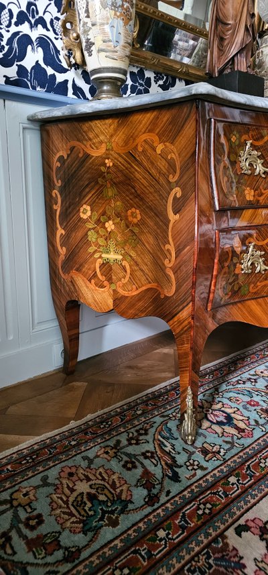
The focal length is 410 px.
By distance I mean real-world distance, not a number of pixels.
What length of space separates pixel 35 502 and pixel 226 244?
1.76 ft

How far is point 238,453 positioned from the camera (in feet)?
2.49

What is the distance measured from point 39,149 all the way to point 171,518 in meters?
0.84

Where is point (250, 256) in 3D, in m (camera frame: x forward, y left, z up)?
(0.79, -0.23, 0.06)

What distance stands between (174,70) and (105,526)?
3.98 feet

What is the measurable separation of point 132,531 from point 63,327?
57 centimetres

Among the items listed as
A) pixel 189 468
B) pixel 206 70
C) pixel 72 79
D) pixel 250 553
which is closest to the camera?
pixel 250 553

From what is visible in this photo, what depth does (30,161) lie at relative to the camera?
986 millimetres

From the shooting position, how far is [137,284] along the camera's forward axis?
0.82 meters

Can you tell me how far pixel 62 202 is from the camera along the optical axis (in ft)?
3.07

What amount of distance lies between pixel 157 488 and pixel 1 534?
24 centimetres

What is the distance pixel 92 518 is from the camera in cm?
61

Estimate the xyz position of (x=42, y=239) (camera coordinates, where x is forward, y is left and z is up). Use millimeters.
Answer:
(1050, 236, 124)

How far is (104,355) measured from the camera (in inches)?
48.5

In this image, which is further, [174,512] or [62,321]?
[62,321]

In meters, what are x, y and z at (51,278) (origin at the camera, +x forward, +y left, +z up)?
(1.04, 0.21, 0.02)

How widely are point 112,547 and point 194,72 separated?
129 cm

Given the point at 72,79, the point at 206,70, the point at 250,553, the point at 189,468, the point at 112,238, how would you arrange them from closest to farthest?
the point at 250,553 < the point at 189,468 < the point at 112,238 < the point at 72,79 < the point at 206,70

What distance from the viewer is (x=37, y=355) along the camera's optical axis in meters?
1.09

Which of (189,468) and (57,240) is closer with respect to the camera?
(189,468)

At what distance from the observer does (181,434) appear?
2.63ft

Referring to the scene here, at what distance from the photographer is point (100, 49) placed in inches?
33.6

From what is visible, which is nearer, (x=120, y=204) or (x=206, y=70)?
(x=120, y=204)
